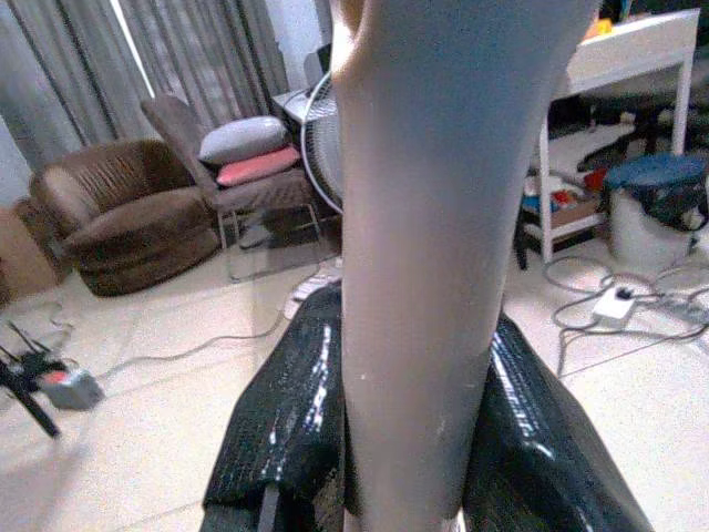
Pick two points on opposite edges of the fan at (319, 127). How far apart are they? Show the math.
Real size ≈ 25.9 cm
Edges: (316, 85), (325, 199)
Apparent size = √((325 - 316)² + (199 - 85)²) = 114 px
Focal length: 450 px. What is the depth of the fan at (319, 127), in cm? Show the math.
Depth = focal length × real size / apparent size = 450 × 25.9 / 114 = 102.2 cm
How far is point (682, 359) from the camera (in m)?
0.997
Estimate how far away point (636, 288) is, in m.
1.232
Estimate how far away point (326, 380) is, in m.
0.065
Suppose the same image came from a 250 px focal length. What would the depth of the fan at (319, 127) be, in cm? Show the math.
Depth = focal length × real size / apparent size = 250 × 25.9 / 114 = 56.8 cm
